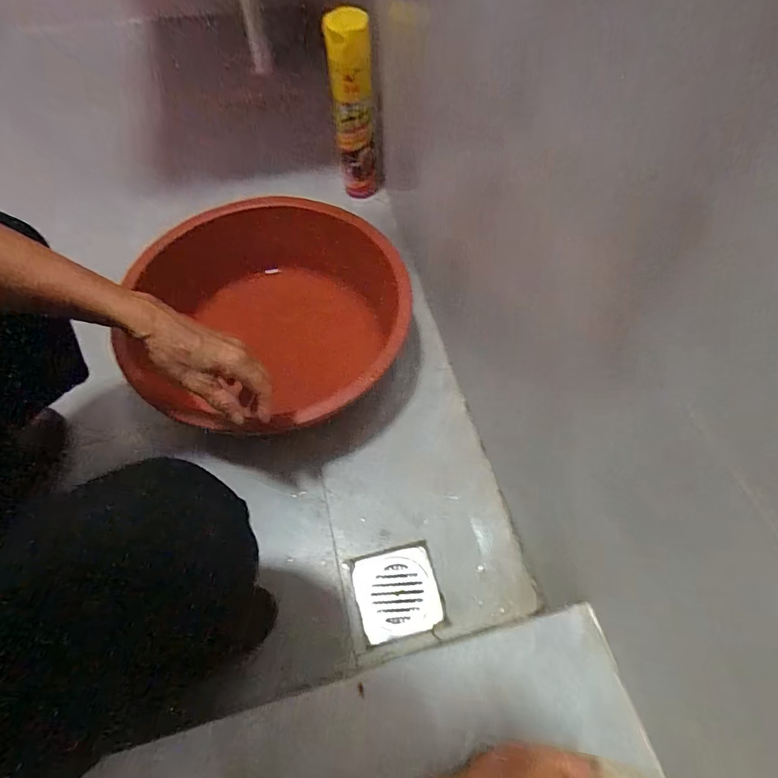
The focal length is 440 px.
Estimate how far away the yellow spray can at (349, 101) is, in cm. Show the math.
Edges: (342, 4), (365, 199)
Physical size ≈ 33.5 cm
Size in the image = √((365 − 342)² + (199 − 4)²) = 196 px
Distance = focal length × physical size / size in the image = 440 × 33.5 / 196 = 75.2 cm
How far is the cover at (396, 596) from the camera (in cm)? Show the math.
Edges: (386, 552), (409, 638)
Physical size ≈ 11.2 cm
Size in the image = √((409 − 386)² + (638 − 552)²) = 89 px
Distance = focal length × physical size / size in the image = 440 × 11.2 / 89 = 55.4 cm
